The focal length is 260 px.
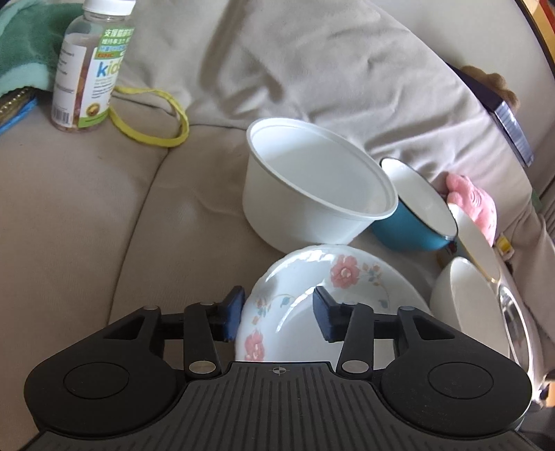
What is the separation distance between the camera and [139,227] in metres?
0.210

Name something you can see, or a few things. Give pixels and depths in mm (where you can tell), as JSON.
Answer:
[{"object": "flowered plate", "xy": [307, 298]}, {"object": "white plastic tub", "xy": [311, 184]}, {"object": "blue bowl", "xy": [412, 212]}, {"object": "vitamin bottle", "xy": [89, 66], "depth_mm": 150}]

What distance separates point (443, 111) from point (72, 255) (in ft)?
2.009

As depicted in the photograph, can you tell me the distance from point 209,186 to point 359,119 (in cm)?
29.4

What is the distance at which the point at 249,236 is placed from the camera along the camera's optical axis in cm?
24.5

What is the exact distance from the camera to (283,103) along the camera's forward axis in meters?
0.377

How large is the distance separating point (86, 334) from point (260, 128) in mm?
223

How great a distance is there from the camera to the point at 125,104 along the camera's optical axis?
299 millimetres

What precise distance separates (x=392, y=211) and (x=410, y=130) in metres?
0.318

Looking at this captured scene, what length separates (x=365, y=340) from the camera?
0.240 ft

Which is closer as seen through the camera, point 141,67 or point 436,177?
point 141,67

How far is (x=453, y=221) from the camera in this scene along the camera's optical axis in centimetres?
29.7

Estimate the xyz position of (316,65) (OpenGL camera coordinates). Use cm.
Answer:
(5.8, 25.0, -33.4)

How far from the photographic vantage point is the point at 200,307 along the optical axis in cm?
9.6

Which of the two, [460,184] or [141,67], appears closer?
[141,67]

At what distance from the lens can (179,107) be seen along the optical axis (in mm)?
331

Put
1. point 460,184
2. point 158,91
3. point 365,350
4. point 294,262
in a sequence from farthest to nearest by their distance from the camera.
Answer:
point 460,184
point 158,91
point 294,262
point 365,350

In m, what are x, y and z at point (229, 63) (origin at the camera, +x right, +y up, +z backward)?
(-0.072, 0.245, -0.322)
